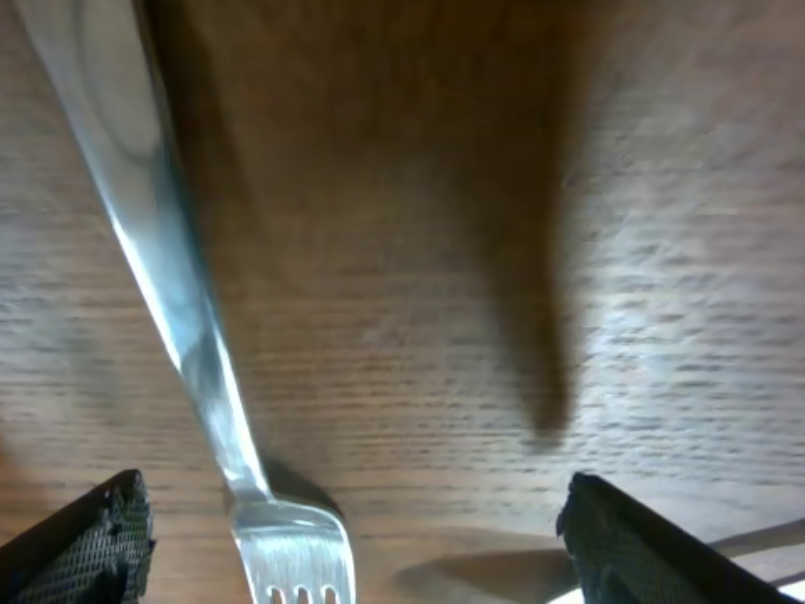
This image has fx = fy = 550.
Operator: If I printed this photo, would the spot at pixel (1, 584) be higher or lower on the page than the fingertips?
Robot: lower
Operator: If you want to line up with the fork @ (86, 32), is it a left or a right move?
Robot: left
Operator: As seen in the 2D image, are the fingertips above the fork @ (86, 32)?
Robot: no
